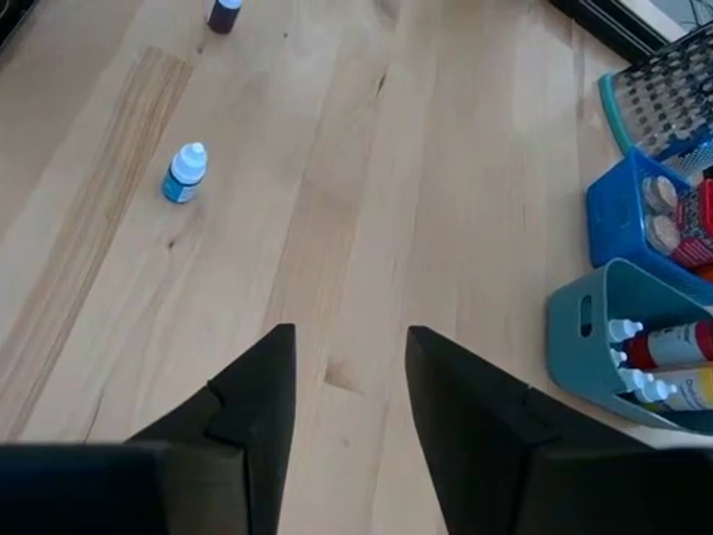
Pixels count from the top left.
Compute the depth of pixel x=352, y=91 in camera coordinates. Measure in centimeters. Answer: 38.4 centimeters
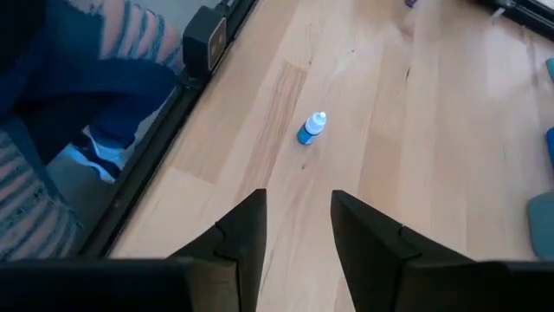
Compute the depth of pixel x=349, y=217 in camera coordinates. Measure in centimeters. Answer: 8.6 centimeters
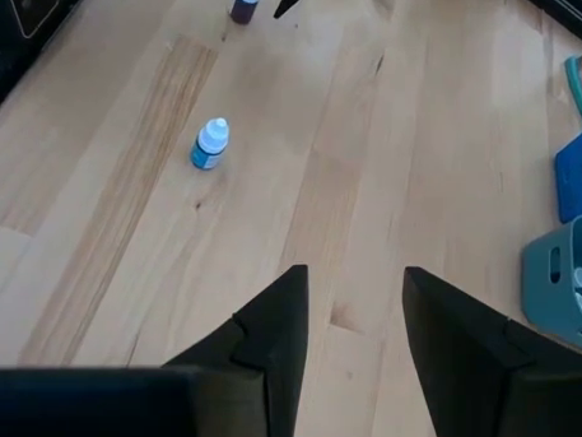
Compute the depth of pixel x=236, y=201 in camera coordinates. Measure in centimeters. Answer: 29.2 centimeters
